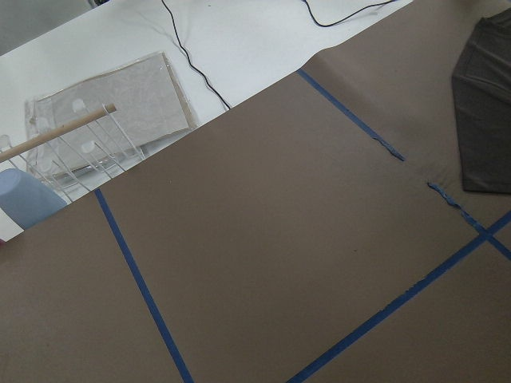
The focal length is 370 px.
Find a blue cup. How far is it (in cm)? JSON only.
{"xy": [27, 199], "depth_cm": 56.8}
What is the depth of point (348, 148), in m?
0.567
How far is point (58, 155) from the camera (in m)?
0.758
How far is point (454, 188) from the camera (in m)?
0.508
